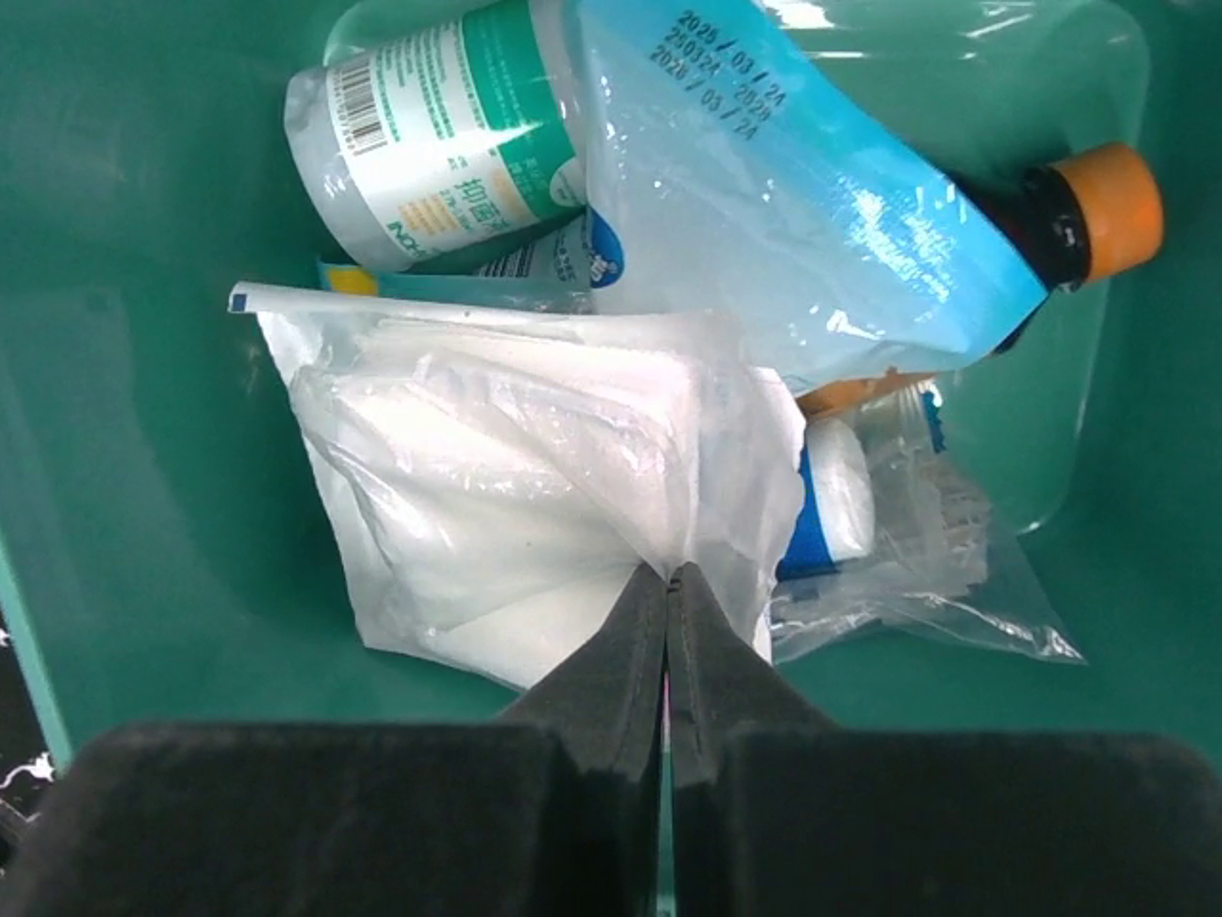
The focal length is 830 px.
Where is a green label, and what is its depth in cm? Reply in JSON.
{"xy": [421, 132], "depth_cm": 16.2}
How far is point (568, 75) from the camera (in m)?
0.16
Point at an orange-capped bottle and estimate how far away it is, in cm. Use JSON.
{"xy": [1108, 211], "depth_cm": 17.3}
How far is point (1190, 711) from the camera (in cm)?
16.8
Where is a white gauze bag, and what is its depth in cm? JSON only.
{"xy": [518, 478], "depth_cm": 14.8}
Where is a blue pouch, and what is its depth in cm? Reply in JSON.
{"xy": [783, 191], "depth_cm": 13.1}
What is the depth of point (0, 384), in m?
0.11
